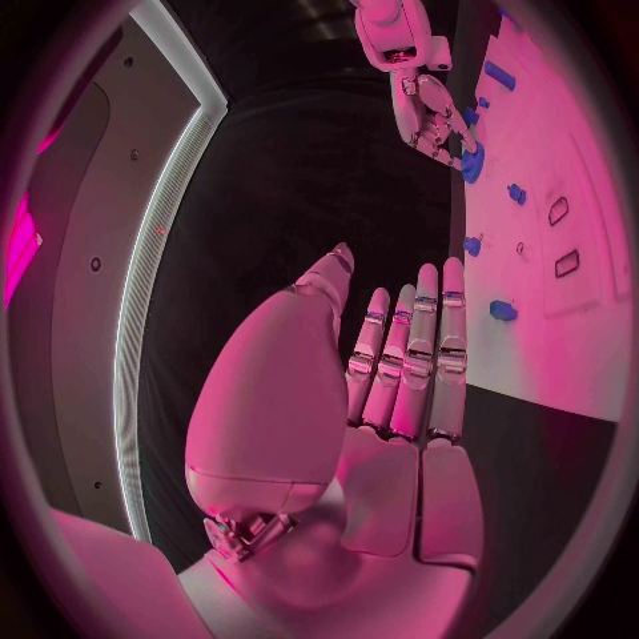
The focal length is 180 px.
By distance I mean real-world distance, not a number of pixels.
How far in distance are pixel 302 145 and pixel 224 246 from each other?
604 millimetres

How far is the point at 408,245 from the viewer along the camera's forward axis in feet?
1.985

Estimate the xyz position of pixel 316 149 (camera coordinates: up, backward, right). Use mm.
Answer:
(692, -761, -31)

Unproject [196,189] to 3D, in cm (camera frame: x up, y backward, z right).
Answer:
(77.1, -100.7, -93.2)

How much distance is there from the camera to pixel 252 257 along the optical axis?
784 millimetres

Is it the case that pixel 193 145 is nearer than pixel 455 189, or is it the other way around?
pixel 455 189

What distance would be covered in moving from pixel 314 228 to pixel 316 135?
0.498m

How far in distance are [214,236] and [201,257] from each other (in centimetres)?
13.0

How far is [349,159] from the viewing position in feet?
2.323

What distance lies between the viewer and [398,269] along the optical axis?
606 mm

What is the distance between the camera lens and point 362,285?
2.086 feet

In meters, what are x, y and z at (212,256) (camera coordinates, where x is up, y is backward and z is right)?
(0.281, -0.864, -0.607)

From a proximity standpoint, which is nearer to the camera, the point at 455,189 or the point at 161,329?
the point at 455,189

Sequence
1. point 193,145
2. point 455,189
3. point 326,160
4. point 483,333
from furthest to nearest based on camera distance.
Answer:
point 193,145 > point 326,160 > point 455,189 > point 483,333

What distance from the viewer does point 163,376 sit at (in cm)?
90.9

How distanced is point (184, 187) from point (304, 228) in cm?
118.8

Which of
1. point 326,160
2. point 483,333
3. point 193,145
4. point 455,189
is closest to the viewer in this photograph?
point 483,333

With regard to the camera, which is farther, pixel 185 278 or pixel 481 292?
pixel 185 278

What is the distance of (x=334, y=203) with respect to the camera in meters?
0.700

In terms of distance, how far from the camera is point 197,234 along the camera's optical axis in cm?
92.6

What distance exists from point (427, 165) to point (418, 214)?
0.798ft

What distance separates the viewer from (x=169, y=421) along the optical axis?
0.861 m

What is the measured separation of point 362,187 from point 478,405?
2.439ft
